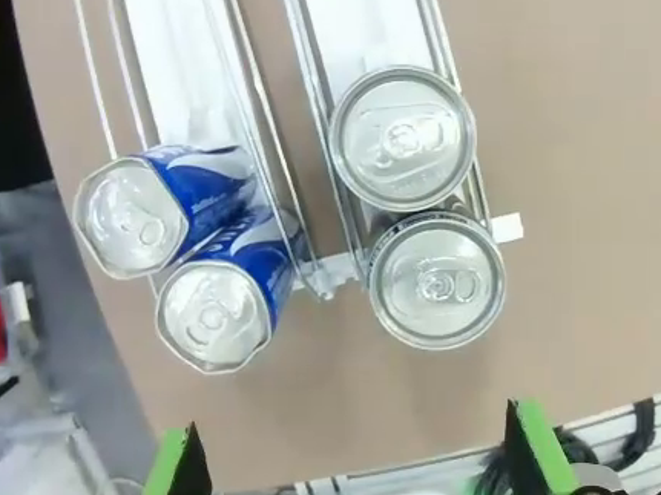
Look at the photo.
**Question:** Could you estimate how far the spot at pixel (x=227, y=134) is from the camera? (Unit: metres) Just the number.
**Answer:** 0.350

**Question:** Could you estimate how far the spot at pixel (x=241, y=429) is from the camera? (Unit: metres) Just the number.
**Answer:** 0.407

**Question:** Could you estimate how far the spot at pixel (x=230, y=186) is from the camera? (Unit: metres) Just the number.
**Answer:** 0.291

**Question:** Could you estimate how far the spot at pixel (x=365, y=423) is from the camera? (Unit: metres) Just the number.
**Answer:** 0.397

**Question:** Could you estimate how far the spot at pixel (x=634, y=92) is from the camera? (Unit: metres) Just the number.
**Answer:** 0.323

